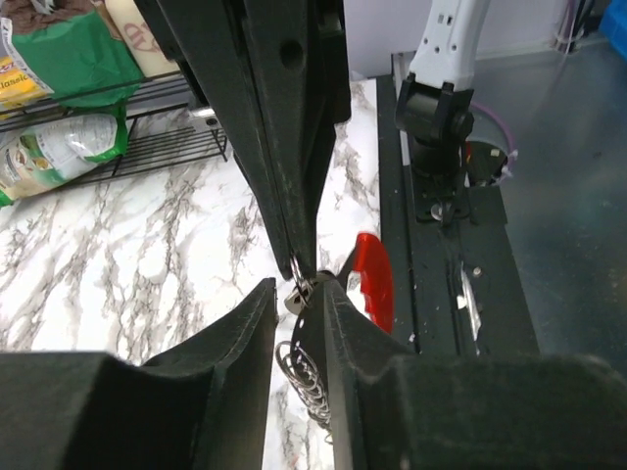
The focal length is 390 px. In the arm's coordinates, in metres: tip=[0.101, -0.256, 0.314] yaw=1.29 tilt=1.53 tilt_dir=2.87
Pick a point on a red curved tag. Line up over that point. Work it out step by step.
Red curved tag: at (370, 263)
Where the gripper would land: (299, 288)
Error right in the picture ≈ 0.027 m
Error up in the picture ≈ 0.033 m
Picture right, in the arm's axes = (cos(yaw), sin(yaw)) = (cos(1.29), sin(1.29)) = (0.277, 0.961)
Picture up, in the arm's axes = (-sin(yaw), cos(yaw)) = (-0.961, 0.277)
Move = error right * picture right + error up * picture up = 0.027 * (0.277, 0.961) + 0.033 * (-0.961, 0.277) = (-0.024, 0.035) m
Goal = tip + move = (0.101, -0.256) + (-0.024, 0.035) = (0.077, -0.221) m
Length of the move = sqrt((-0.024)^2 + 0.035^2) = 0.042 m
Lined up before moving (within 0.02 m)? 0.042 >= 0.02, so no
